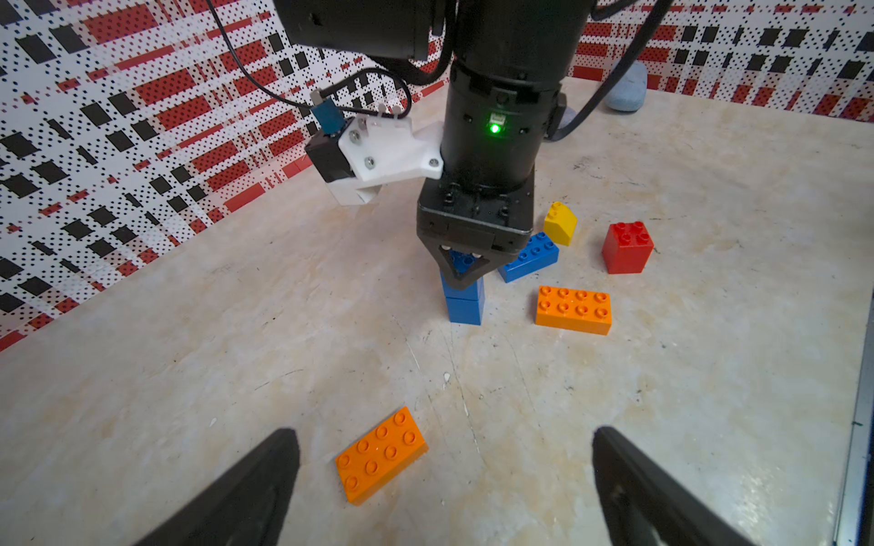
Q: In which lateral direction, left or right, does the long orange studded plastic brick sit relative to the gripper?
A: left
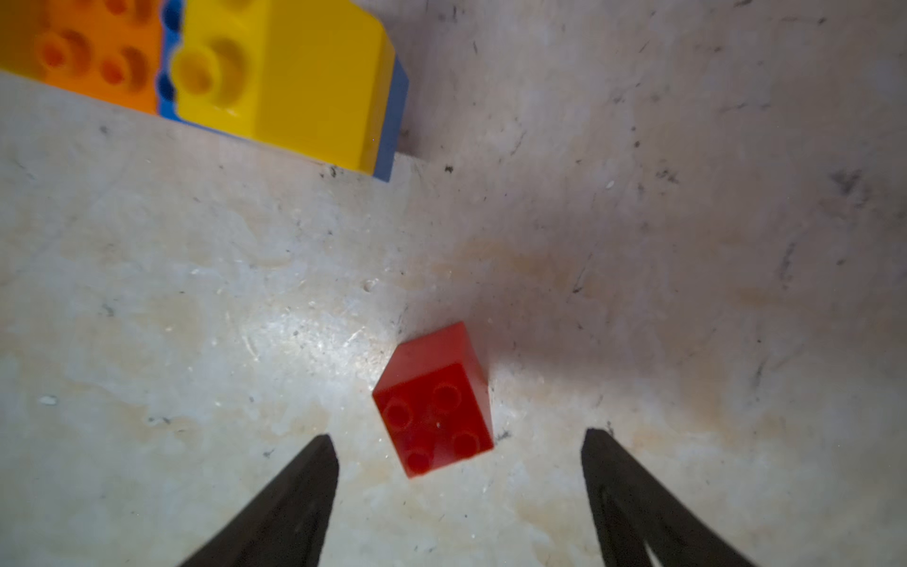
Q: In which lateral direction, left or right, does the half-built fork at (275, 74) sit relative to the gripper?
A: left
